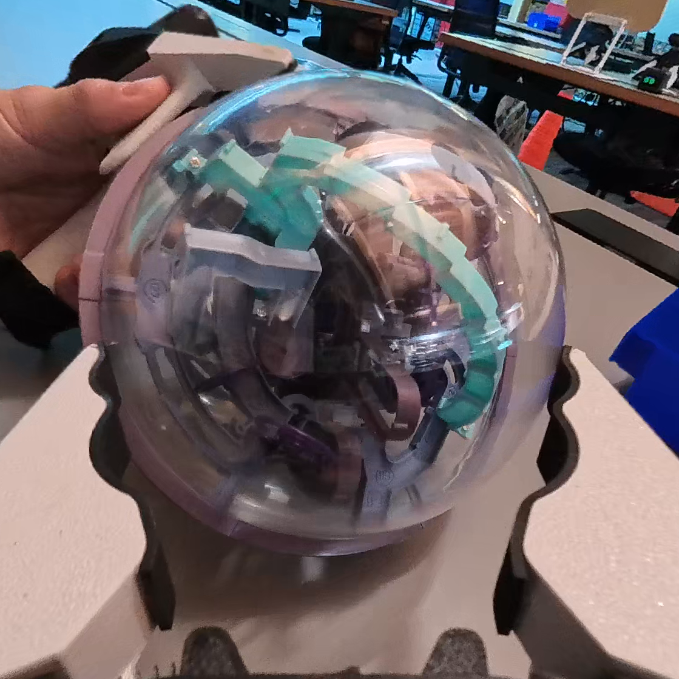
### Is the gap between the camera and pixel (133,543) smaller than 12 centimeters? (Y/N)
Y

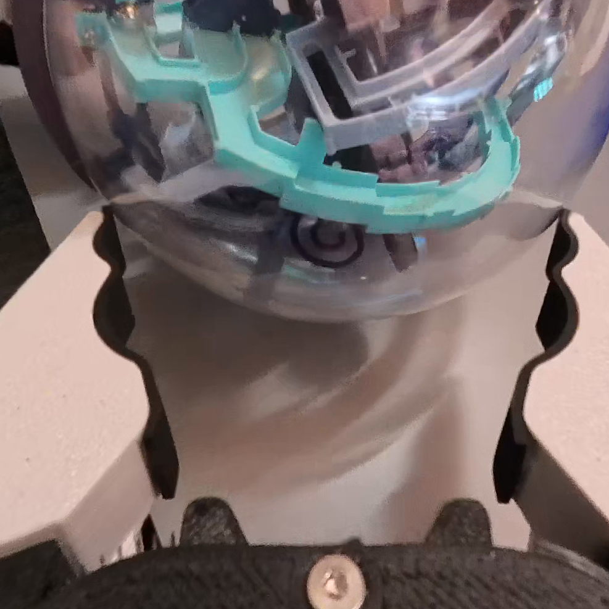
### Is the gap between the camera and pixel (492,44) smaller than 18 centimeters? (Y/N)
Y

